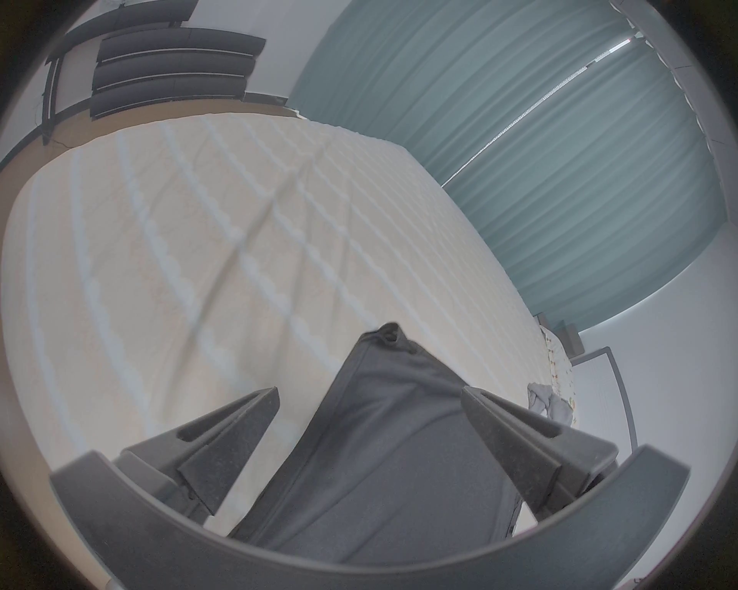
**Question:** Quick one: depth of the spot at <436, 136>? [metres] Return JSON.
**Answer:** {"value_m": 1.086}

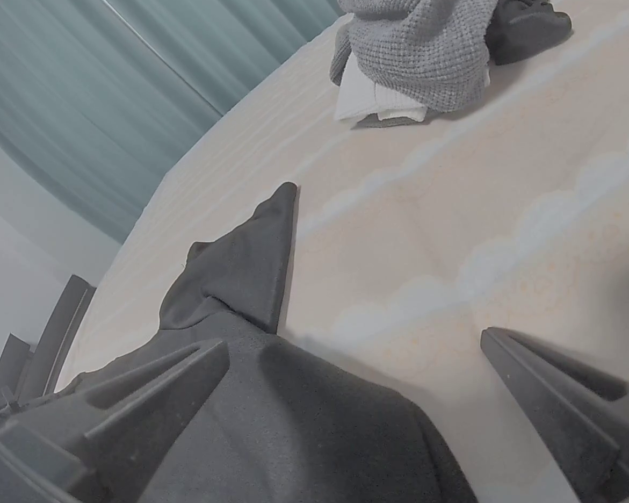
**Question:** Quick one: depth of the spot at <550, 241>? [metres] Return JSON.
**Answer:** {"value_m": 0.077}

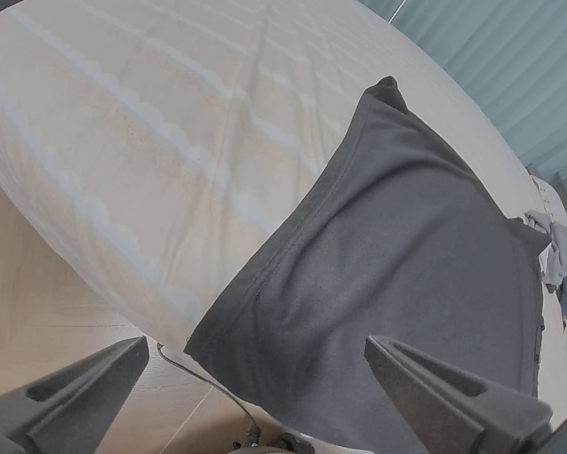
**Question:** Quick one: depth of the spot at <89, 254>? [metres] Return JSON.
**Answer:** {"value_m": 0.127}

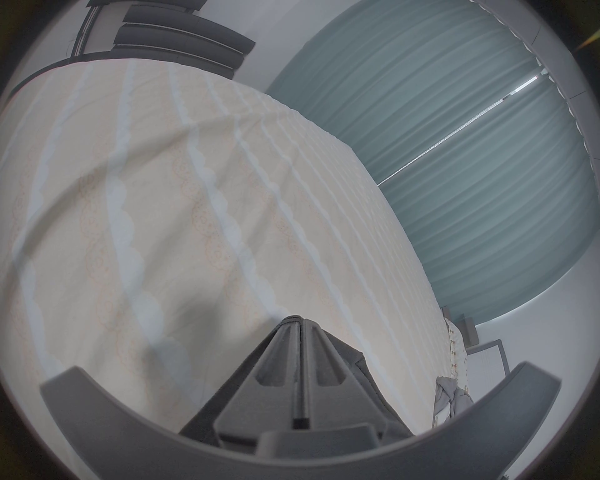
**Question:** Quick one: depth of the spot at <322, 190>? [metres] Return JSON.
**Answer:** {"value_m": 0.284}

